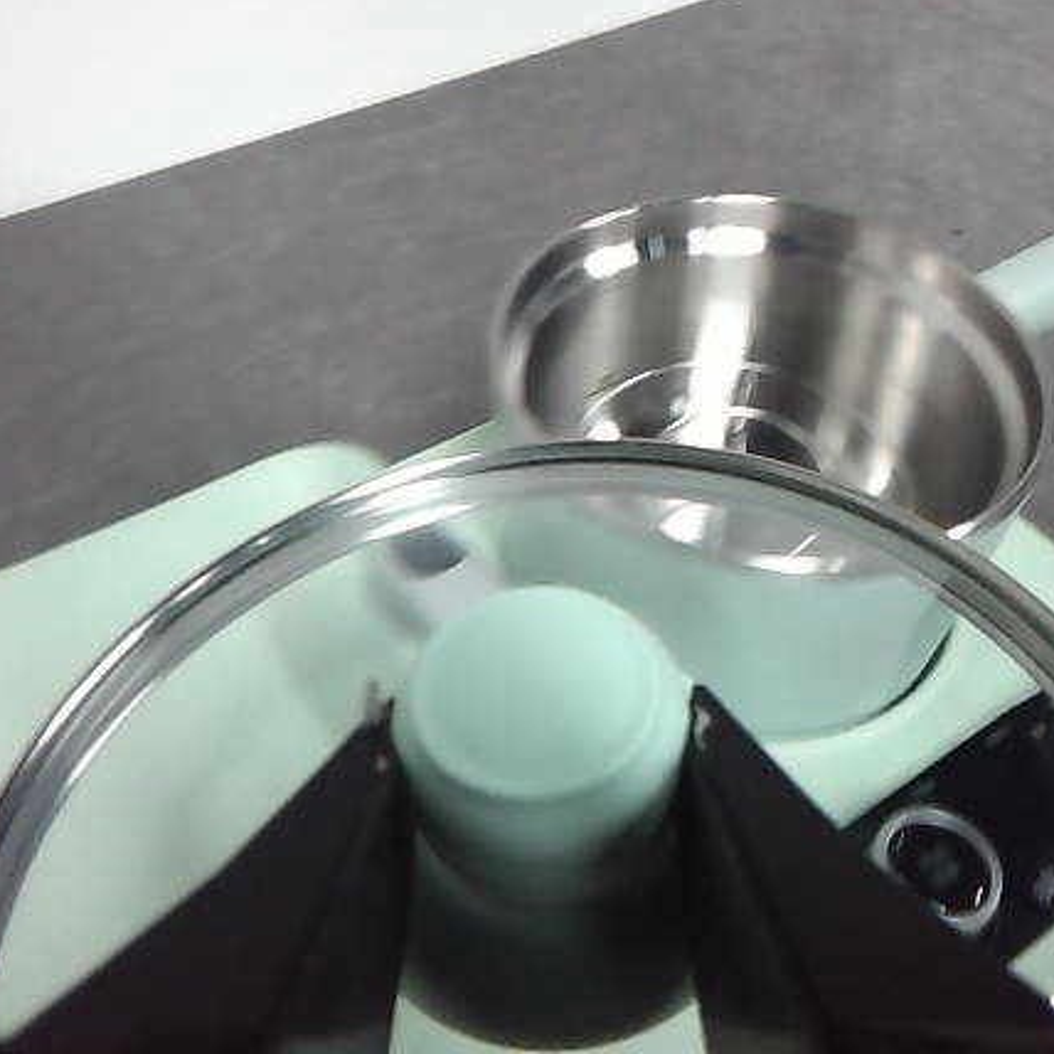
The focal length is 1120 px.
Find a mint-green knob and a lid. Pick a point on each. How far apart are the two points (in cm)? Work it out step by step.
Mint-green knob: pixel (543, 708), depth: about 10.7 cm
Lid: pixel (478, 764), depth: about 10.2 cm
Offset across the image: about 0.7 cm
Depth offset = 10.7 - 10.2 = 0.5 cm
Total distance = sqrt(offset across the image^2 + depth offset^2) = sqrt(0.7^2 + 0.5^2) = 0.9 cm
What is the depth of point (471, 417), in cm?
50.0
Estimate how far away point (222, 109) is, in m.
0.63
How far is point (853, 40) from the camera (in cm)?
75.6
